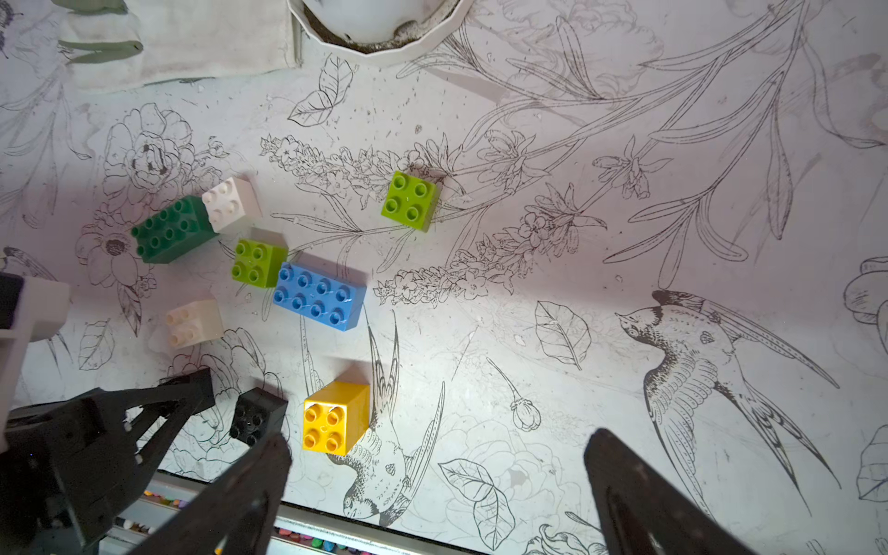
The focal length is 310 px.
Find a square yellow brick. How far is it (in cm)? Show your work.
Location: (337, 407)
Endpoints: (303, 417), (369, 419)
Span in the image = sqrt((369 - 303)**2 + (419 - 417)**2) = 66 px
Actual span ~ 4.7 cm
Distance from the camera = focal length * actual span / span in the image = 310 * 4.7 / 66 = 22.1 cm
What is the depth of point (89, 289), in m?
0.302
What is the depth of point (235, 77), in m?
0.269
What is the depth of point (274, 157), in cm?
26.1
